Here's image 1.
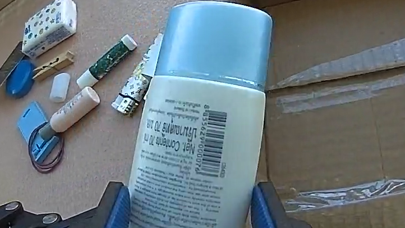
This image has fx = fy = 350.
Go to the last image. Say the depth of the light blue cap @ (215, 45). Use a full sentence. The camera sees the light blue cap @ (215, 45) at a depth of 0.119 metres.
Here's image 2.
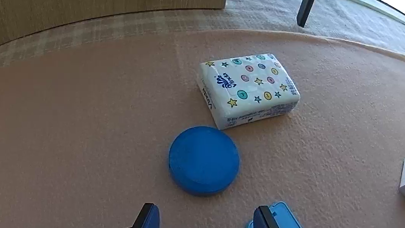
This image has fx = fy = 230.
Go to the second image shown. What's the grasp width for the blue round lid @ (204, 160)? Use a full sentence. A grasp on the blue round lid @ (204, 160) requires a jaw opening of about 0.050 metres.
